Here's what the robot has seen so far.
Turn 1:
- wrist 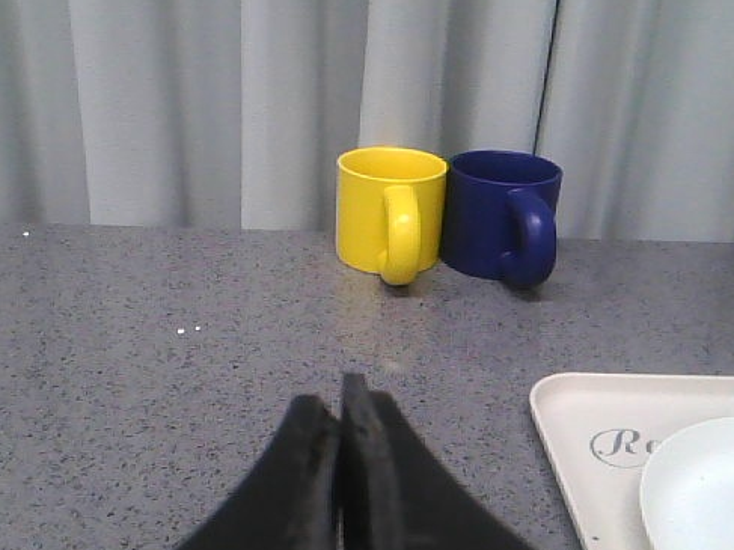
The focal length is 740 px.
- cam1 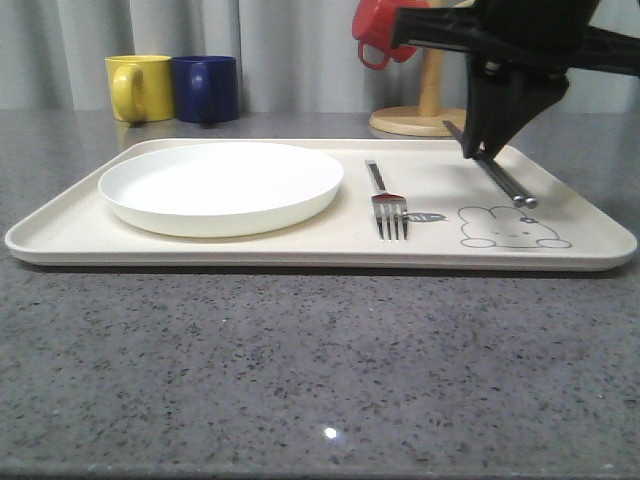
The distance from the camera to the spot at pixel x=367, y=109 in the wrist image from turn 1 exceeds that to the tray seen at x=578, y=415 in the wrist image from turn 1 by 7.6 inches.
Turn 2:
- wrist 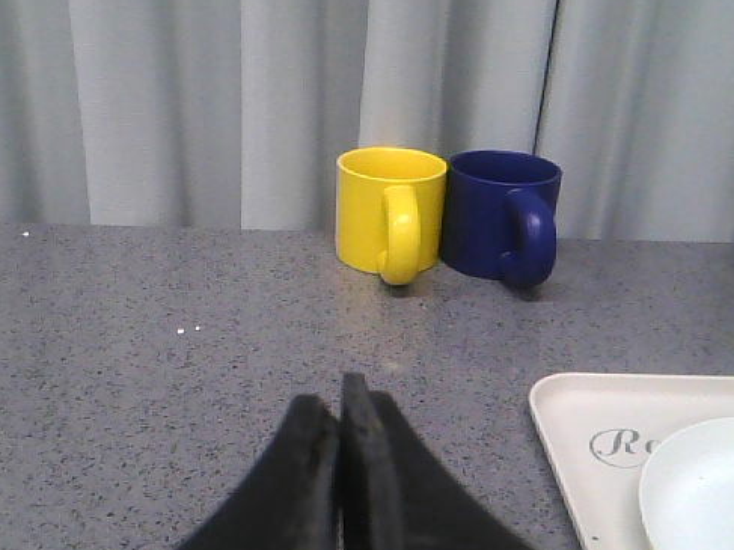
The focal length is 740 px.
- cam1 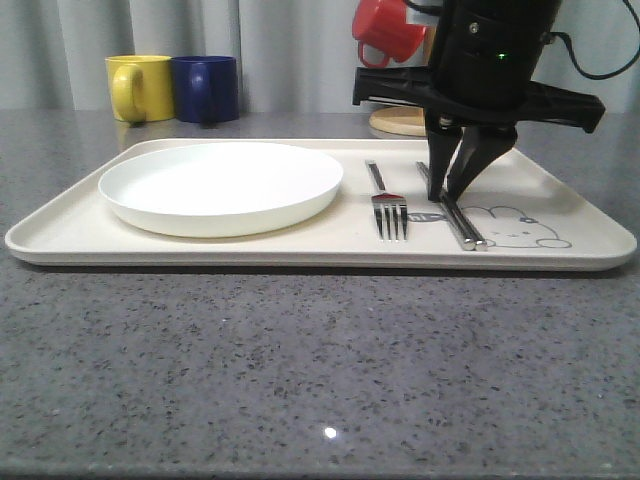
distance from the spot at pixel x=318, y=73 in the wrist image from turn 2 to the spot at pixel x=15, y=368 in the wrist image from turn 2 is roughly 13.2 inches
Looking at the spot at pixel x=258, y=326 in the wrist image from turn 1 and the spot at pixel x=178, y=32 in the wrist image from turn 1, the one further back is the spot at pixel x=178, y=32 in the wrist image from turn 1.
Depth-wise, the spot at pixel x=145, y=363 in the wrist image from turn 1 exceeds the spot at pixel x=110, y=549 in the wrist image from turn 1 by 5.3 inches.
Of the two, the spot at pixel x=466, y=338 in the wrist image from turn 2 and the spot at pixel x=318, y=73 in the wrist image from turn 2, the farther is the spot at pixel x=318, y=73 in the wrist image from turn 2.
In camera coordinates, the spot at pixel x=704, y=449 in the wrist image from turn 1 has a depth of 15.3 inches.
